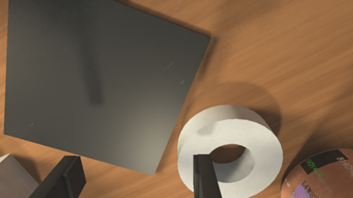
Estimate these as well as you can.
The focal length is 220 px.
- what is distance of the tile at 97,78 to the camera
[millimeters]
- Roughly 133 mm
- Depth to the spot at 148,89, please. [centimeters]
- Roughly 13.6 cm
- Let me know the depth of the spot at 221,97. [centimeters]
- Roughly 14.1 cm
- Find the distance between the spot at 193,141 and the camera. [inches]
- Roughly 5.2 in
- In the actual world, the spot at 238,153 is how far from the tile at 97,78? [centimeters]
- Roughly 11.0 cm
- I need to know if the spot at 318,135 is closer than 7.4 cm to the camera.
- No
